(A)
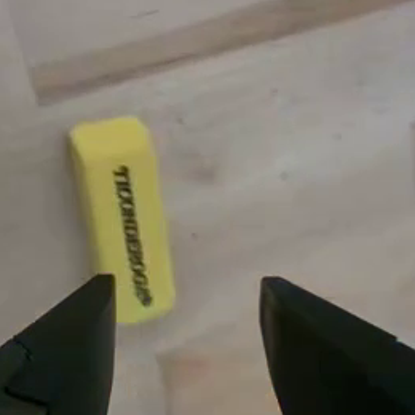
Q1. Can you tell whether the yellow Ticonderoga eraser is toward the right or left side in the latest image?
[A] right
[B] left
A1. [B]

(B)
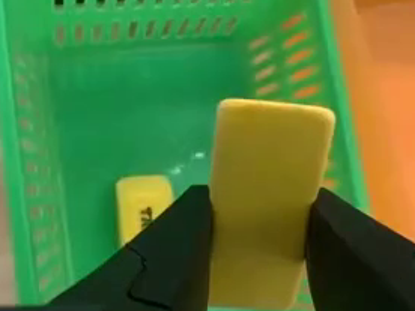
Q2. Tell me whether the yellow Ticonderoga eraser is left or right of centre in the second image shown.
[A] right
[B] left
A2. [A]

